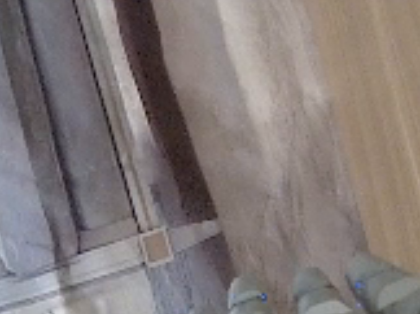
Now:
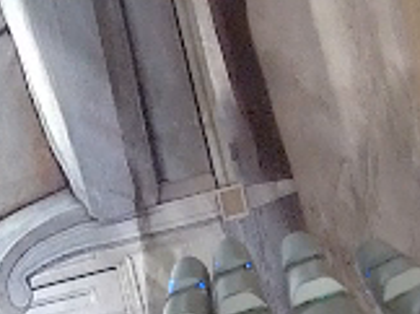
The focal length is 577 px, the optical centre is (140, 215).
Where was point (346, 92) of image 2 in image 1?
[266, 126]
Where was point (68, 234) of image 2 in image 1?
out of view
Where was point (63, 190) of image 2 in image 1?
out of view
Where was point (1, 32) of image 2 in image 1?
out of view
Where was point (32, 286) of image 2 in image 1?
out of view
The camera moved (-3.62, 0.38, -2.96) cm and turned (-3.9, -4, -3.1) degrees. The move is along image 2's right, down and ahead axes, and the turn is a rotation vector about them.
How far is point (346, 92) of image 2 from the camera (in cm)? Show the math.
In image 1: (266, 126)
Lens distortion: small, but non-square pixels can throw off triangulation
Depth by eye ≈ 53.9 cm
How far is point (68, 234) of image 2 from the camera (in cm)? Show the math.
In image 1: out of view, so can't triangulate
Depth by eye ≈ 57.1 cm
